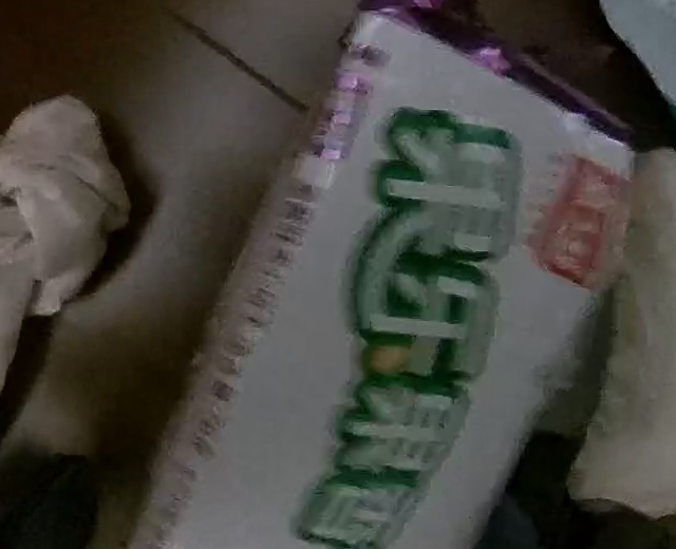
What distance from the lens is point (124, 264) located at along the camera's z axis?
185mm

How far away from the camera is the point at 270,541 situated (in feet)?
0.351

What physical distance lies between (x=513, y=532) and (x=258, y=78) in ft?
0.397

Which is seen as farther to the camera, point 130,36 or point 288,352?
point 130,36

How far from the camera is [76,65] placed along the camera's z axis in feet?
0.594

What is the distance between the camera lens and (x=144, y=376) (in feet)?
0.617

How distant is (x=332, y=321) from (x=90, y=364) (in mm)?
104

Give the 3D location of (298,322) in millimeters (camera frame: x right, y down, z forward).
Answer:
(-5, 6, 103)

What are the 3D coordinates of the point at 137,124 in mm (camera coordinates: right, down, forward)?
(-48, -36, 183)

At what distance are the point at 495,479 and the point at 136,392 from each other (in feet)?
0.337

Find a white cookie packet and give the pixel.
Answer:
(371,359)

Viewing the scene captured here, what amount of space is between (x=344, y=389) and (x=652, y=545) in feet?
0.152

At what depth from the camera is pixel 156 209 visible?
0.186 m

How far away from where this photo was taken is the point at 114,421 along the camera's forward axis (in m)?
0.189

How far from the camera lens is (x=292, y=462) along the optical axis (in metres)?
0.106

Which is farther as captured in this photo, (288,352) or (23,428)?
(23,428)

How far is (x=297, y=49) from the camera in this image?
0.184 metres
